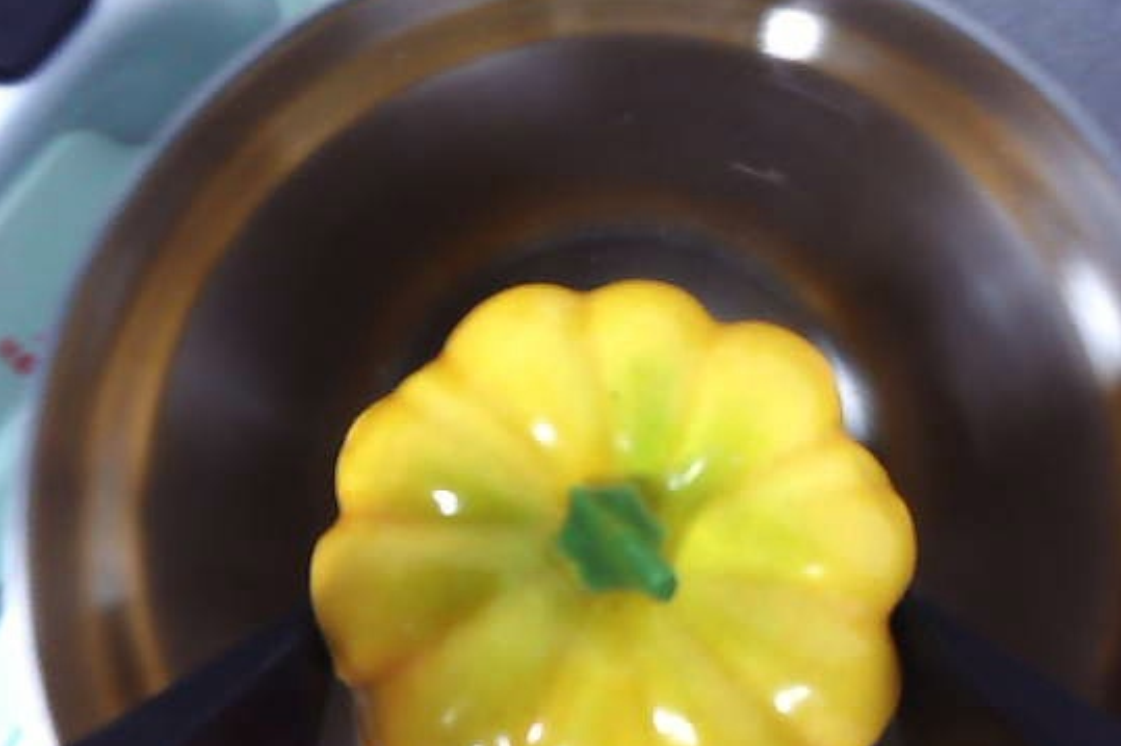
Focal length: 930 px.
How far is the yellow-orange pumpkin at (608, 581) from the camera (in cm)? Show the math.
True size: about 6.7 cm
Opposite edges: (312, 594), (911, 569)
Size in the image = sqrt((911 - 312)^2 + (594 - 569)^2) = 600 px
Depth = focal length * true size / size in the image = 930 * 6.7 / 600 = 10.4 cm
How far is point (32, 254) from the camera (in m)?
0.17
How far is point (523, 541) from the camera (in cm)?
10.3
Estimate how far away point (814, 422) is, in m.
0.11
